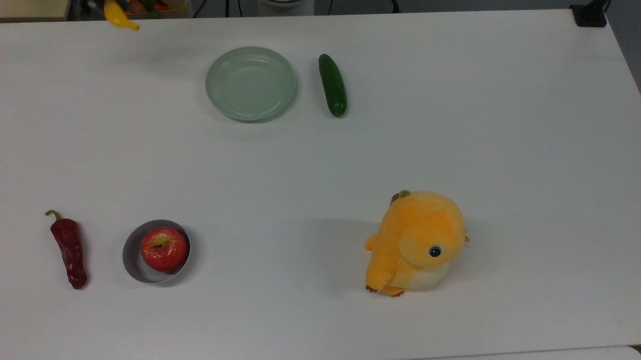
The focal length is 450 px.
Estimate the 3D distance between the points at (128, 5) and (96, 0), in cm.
5.0
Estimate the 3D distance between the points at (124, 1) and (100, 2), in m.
0.039
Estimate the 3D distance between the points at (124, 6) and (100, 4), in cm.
3.9
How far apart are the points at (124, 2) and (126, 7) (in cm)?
1.0
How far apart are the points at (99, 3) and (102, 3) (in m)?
0.006
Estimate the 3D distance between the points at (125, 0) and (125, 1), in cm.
0.1
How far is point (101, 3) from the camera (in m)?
0.768
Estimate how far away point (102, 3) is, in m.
0.770
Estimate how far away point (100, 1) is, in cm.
76.4
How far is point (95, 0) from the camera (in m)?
0.760
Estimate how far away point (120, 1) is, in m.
0.768
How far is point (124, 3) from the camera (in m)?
0.775
